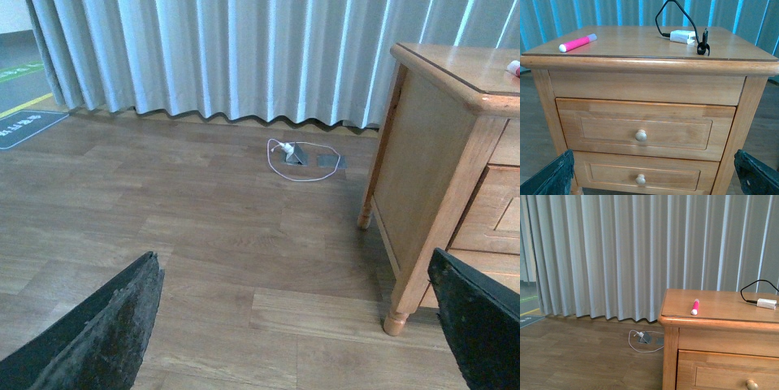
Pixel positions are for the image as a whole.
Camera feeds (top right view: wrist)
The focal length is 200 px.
Determine the axial distance between the fingertips and the drawer at (604, 129). Report lengths in centimetres. Format: JSON -> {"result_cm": 28.3}
Fingertips to the round knob at (641, 135), what's the distance? Report lengths in centimetres. Format: JSON -> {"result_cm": 31.4}
Am I to the right of the white plug block at (682, 37), meaning I should slide left? Format: JSON -> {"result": false}
